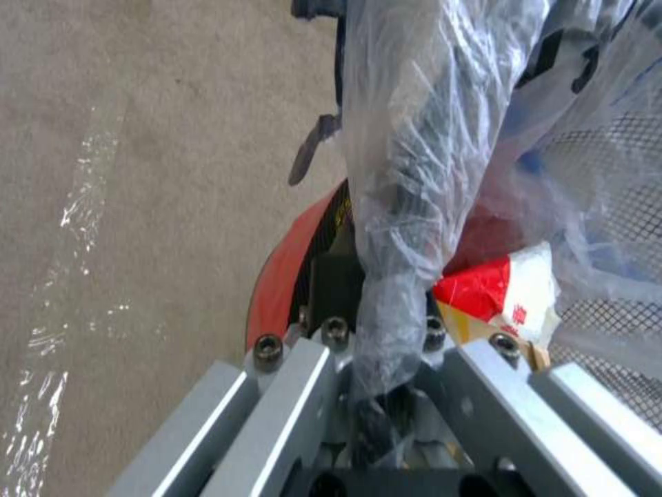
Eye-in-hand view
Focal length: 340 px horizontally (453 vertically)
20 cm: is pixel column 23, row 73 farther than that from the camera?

yes

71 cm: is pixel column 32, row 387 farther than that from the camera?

no

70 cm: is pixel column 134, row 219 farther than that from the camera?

no

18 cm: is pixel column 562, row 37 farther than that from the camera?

no

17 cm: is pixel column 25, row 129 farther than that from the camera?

yes

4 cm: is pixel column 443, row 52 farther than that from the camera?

yes

